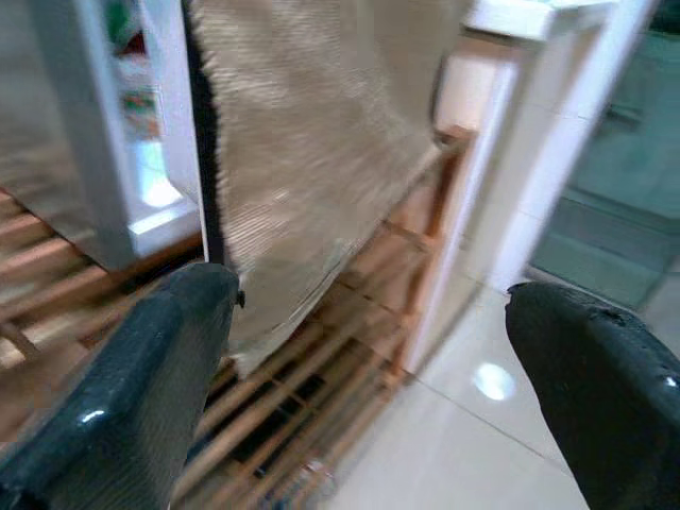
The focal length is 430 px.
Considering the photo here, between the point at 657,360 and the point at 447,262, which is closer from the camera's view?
the point at 657,360

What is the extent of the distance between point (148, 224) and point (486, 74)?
1.659ft

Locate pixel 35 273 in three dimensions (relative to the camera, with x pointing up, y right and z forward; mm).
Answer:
(-17, -216, 307)

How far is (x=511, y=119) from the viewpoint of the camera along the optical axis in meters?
0.713

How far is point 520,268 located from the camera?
3.956ft

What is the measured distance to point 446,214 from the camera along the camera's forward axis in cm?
71.6

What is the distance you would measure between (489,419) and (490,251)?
392mm

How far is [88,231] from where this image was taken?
295 mm

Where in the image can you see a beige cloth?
(308, 139)

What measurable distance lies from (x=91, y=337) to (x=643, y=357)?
27.8 centimetres

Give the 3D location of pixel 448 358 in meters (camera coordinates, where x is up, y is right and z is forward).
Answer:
(-0.269, 0.270, 1.067)

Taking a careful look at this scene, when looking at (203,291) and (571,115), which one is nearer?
(203,291)

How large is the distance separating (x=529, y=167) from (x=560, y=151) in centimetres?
7.7

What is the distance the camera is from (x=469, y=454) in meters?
0.882

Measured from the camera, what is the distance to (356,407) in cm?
87.1

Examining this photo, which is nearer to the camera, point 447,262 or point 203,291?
point 203,291

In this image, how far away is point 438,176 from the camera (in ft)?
2.194

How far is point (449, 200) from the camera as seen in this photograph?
0.700 metres
